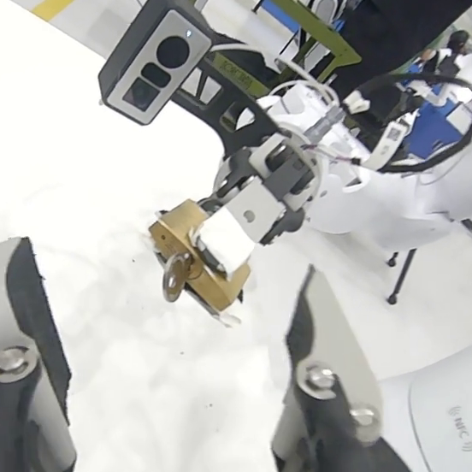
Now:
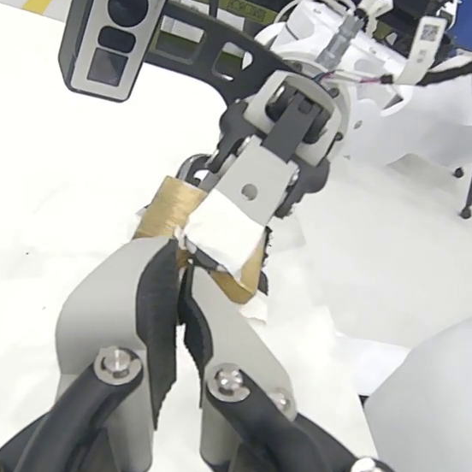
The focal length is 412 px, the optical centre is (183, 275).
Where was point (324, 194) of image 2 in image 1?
[273, 255]
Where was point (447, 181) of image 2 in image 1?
[381, 268]
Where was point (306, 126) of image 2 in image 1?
[295, 179]
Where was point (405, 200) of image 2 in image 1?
[343, 276]
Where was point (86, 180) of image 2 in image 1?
[75, 186]
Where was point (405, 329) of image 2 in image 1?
hidden
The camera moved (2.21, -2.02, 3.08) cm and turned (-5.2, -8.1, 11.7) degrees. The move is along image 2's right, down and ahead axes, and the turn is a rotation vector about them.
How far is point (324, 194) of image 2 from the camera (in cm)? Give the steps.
Match in image 1: (273, 255)
Lens distortion: small
Without the rotation = (273, 255) rotated by (5.2, 8.1, -11.7) degrees = (327, 191)
Shift in x = 327 - 324 = 3 px, too small to triangulate
Depth ≈ 182.6 cm
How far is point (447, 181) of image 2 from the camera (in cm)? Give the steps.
Match in image 1: (381, 268)
Lens distortion: too large to triangulate
Depth ≈ 246.7 cm
